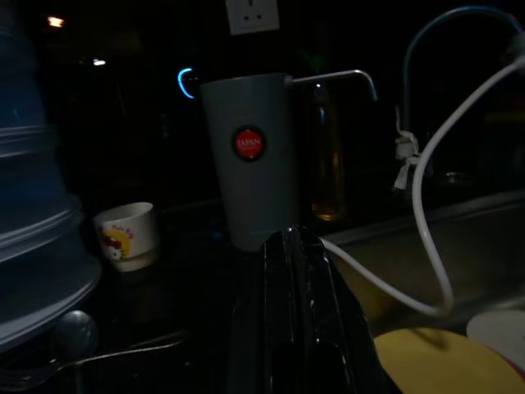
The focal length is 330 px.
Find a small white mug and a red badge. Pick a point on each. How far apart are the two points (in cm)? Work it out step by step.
Small white mug: pixel (128, 233), depth ≈ 44.7 cm
Red badge: pixel (250, 156), depth ≈ 43.0 cm
Difference across the image ≈ 19.6 cm
Depth difference = 44.7 - 43.0 = 1.7 cm
Distance = sqrt(difference across the image^2 + depth difference^2) = sqrt(19.6^2 + 1.7^2) = 19.7 cm
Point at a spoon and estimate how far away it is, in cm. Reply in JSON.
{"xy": [78, 336], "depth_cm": 33.4}
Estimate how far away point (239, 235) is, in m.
0.479
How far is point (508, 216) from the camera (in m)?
0.566
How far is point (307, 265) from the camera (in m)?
0.080
